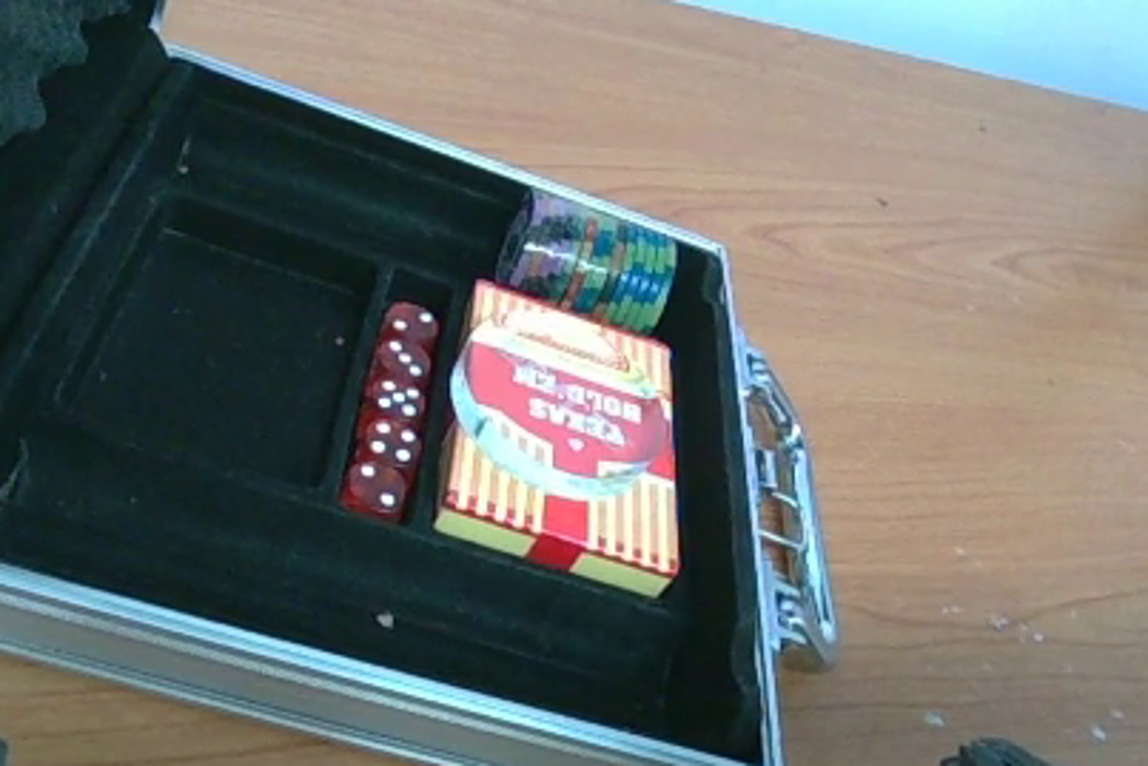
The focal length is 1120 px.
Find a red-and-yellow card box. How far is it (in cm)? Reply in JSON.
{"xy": [559, 468], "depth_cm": 29.5}
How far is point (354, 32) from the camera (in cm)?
47.1
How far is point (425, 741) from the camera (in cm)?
25.7
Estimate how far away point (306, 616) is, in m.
0.272
